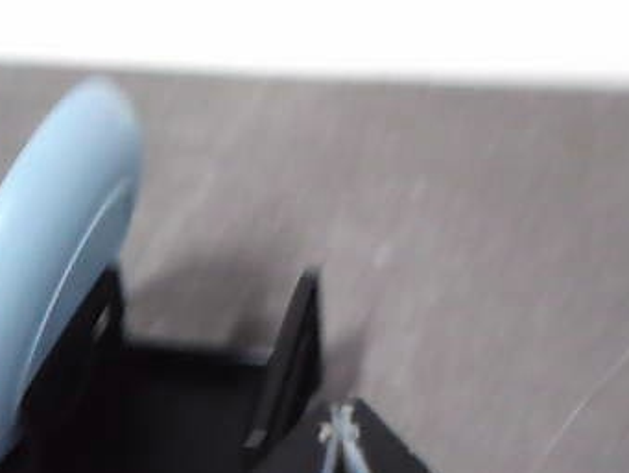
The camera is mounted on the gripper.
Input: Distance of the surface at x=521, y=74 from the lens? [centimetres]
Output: 78.4 centimetres
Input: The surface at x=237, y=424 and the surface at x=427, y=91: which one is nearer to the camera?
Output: the surface at x=237, y=424
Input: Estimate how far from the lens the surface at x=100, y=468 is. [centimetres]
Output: 42.9 centimetres
